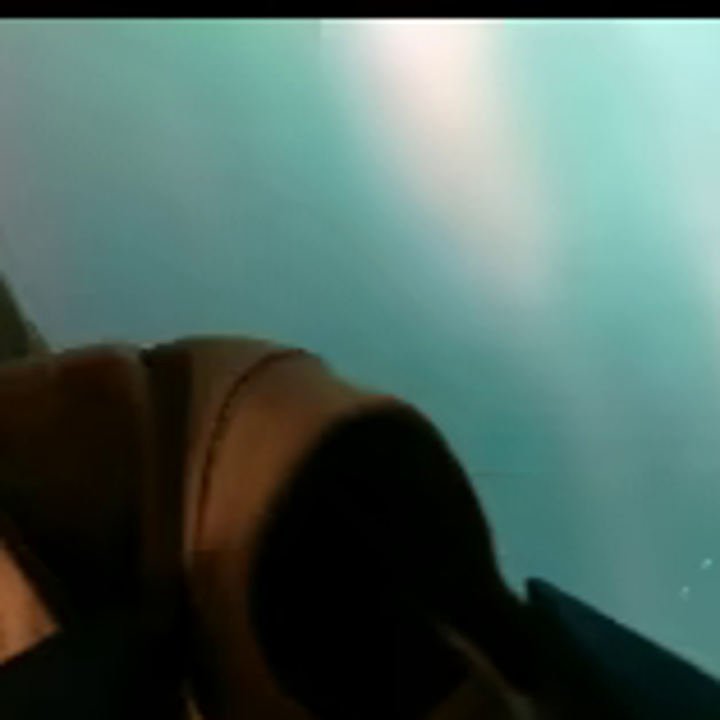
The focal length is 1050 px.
So which is further, the spot at pixel column 685, row 295 or the spot at pixel column 369, row 295? Answer: The more distant is the spot at pixel column 369, row 295.
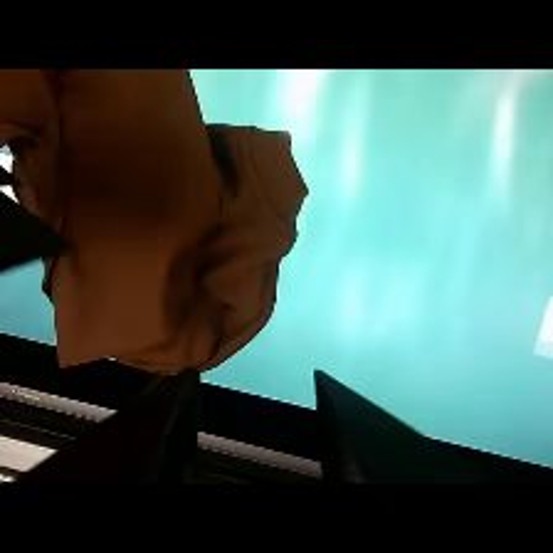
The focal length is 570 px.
So which is further, the spot at pixel column 408, row 457 or the spot at pixel column 418, row 149? Answer: The more distant is the spot at pixel column 418, row 149.
